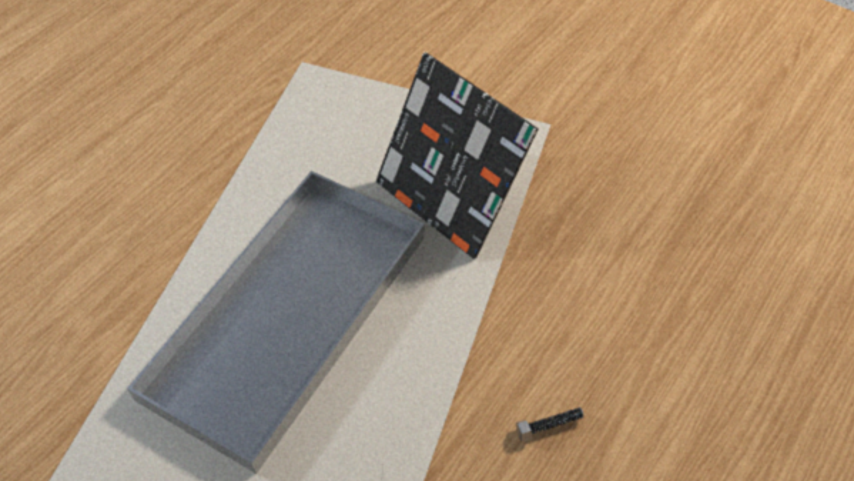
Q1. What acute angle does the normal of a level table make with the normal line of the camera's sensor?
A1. 36 degrees

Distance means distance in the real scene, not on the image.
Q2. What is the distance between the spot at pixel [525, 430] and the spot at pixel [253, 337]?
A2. 0.20 metres

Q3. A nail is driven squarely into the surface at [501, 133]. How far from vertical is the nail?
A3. 62 degrees

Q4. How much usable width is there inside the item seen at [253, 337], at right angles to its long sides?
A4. 0.10 metres

